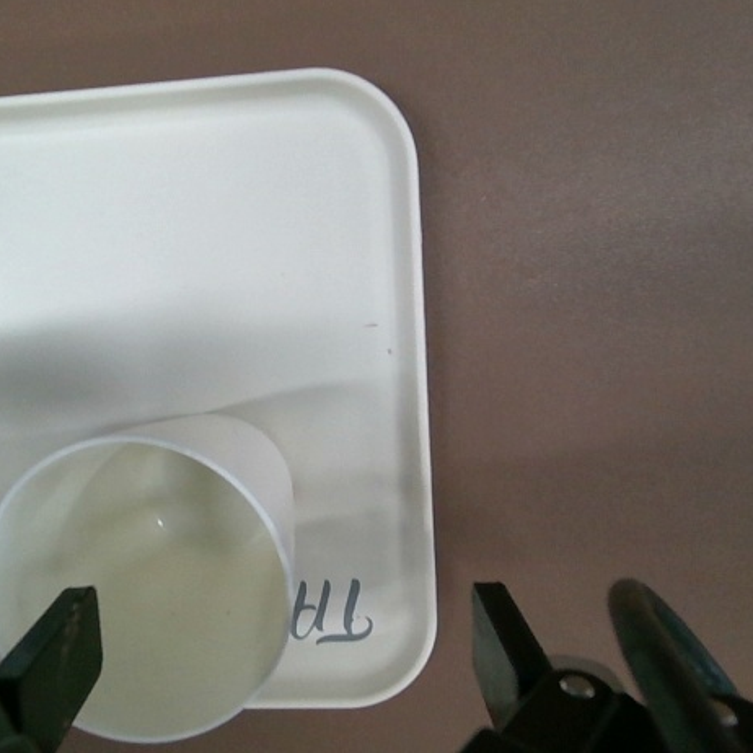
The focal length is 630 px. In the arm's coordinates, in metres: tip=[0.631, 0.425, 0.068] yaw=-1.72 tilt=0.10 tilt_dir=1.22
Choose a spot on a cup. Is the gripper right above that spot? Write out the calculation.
Cup: pixel (168, 515)
Where the gripper would land: (285, 594)
Error right in the image ≈ -0.052 m
Error up in the image ≈ -0.001 m
Image right, in the arm's axes = (cos(yaw), sin(yaw)) = (cos(-1.72), sin(-1.72)) = (-0.149, -0.989)
Image up, in the arm's axes = (-sin(yaw), cos(yaw)) = (0.989, -0.149)
Move = error right × image right + error up × image up = -0.052 × (-0.149, -0.989) + (-0.001) × (0.989, -0.149) = (0.007, 0.052) m
Goal = tip + move = (0.631, 0.425) + (0.007, 0.052) = (0.638, 0.477) m
Distance to move = √(0.007² + 0.052²) = 0.052 m
Lined up (within 0.02 m)? 0.052 ≥ 0.02, so no
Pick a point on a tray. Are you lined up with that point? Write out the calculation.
Tray: pixel (96, 263)
Where the gripper would land: (285, 594)
Error right in the image ≈ -0.077 m
Error up in the image ≈ 0.091 m
Image right, in the arm's axes = (cos(yaw), sin(yaw)) = (cos(-1.72), sin(-1.72)) = (-0.149, -0.989)
Image up, in the arm's axes = (-sin(yaw), cos(yaw)) = (0.989, -0.149)
Move = error right × image right + error up × image up = -0.077 × (-0.149, -0.989) + 0.091 × (0.989, -0.149) = (0.101, 0.063) m
Goal = tip + move = (0.631, 0.425) + (0.101, 0.063) = (0.732, 0.488) m
Distance to move = √(0.101² + 0.063²) = 0.119 m
Lined up (within 0.02 m)? 0.119 ≥ 0.02, so no
